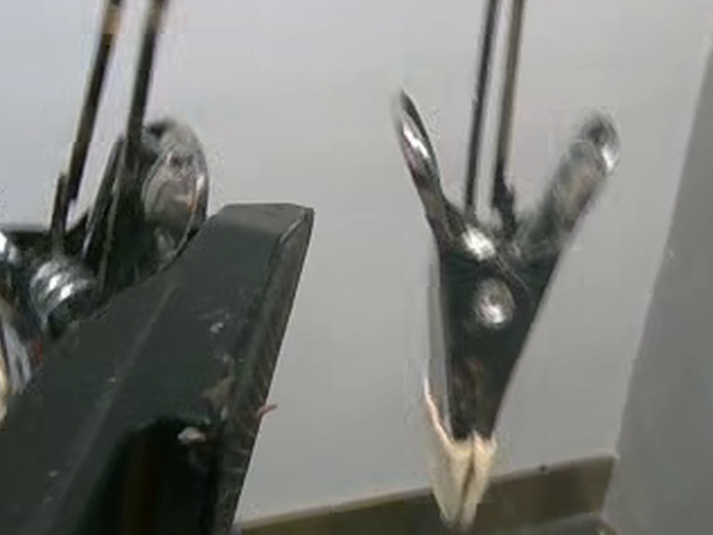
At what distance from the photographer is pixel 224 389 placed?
7.0 centimetres

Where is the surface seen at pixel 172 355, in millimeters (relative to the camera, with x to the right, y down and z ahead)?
(-14, 7, 73)

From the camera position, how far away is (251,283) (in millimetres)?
81

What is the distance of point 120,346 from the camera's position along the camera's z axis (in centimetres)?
7.5

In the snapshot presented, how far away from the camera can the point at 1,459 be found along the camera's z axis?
0.216ft

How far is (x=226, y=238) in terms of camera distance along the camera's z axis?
0.300 ft

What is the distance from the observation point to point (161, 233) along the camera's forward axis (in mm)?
142

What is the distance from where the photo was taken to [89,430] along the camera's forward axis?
0.067 m

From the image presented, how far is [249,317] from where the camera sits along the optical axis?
0.077 metres

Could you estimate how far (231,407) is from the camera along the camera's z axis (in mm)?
69
